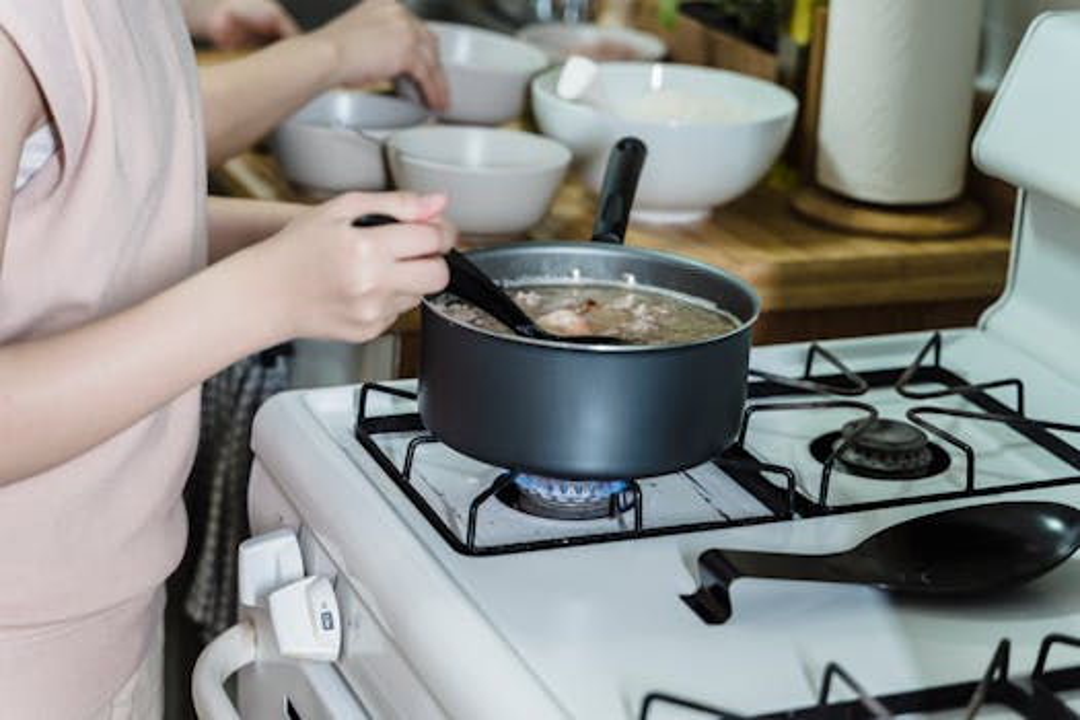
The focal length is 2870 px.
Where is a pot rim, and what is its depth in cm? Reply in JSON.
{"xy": [607, 249], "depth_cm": 173.4}
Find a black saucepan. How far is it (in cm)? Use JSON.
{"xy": [589, 381], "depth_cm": 156.9}
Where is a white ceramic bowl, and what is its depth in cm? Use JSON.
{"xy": [673, 130], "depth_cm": 216.1}
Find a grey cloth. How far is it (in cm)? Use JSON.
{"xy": [225, 486], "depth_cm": 232.5}
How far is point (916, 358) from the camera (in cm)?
186.8
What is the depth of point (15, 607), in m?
1.74
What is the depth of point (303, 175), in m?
2.26
